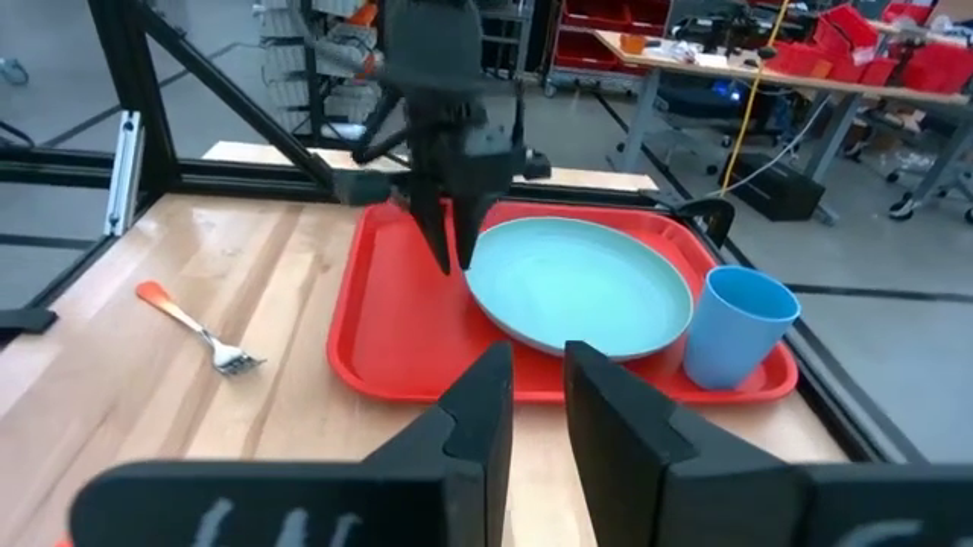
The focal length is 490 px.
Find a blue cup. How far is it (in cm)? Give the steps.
Position in the image: (721, 336)
Opposite edges: (689, 378), (766, 277)
Size in pixels = sqrt((766 - 689)**2 + (378 - 277)**2) = 127 px
Actual size ~ 11.5 cm
Depth = focal length * actual size / size in pixels = 490 * 11.5 / 127 = 44.4 cm
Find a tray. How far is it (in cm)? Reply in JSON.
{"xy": [414, 331], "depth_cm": 48.0}
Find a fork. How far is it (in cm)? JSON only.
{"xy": [231, 359], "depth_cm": 42.1}
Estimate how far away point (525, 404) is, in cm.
42.4
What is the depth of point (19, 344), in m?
0.409
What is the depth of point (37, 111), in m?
2.685
